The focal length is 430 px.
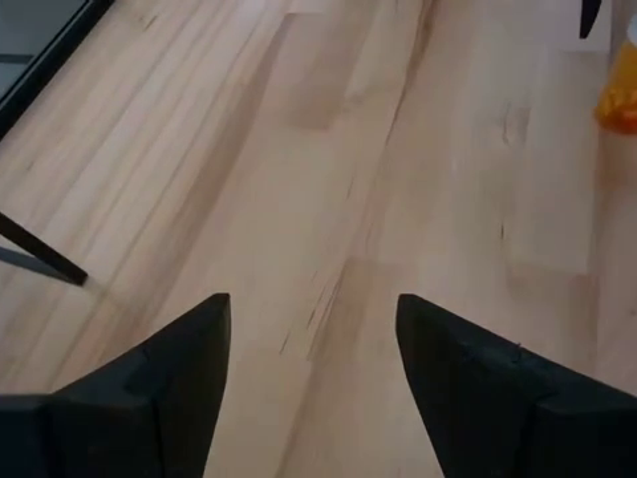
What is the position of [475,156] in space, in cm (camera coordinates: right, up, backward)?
(10.8, 5.8, -30.8)

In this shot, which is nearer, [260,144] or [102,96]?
[260,144]

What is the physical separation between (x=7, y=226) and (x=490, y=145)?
0.317 meters

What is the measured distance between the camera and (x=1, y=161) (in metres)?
0.397

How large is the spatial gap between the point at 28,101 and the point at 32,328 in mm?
278

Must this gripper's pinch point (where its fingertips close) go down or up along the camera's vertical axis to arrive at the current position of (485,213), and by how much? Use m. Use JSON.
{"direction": "up", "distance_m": 0.037}

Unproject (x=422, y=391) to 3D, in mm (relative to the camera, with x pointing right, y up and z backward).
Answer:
(22, -32, -93)

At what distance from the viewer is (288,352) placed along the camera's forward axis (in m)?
0.256

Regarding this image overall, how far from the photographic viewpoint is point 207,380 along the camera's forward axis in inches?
3.16

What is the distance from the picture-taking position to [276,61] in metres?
0.400

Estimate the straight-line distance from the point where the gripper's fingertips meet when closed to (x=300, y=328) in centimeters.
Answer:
15.8

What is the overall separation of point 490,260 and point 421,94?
0.497 ft

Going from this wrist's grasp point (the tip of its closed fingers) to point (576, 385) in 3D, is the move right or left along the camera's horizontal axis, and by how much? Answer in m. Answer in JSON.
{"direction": "right", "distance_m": 0.037}

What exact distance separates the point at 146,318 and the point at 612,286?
282 mm

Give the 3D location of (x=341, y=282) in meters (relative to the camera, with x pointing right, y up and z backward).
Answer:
(0.014, -0.027, -0.275)

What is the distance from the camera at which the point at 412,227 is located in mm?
287

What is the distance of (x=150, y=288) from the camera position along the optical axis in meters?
0.295

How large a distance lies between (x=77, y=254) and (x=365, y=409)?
9.62 inches

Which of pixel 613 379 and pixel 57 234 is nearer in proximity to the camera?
pixel 613 379

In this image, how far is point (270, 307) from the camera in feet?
0.897

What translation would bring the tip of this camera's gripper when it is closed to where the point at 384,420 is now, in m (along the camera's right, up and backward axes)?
(0.034, -0.076, -0.121)

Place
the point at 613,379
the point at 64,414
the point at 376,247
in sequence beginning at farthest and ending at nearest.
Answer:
the point at 376,247 → the point at 613,379 → the point at 64,414

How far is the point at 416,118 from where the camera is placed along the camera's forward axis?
33.5cm

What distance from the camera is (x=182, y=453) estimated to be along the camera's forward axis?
67mm

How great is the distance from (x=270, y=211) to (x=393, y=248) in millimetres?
93

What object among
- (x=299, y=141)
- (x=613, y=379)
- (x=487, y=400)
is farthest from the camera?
(x=299, y=141)

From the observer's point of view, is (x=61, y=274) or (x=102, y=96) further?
(x=102, y=96)
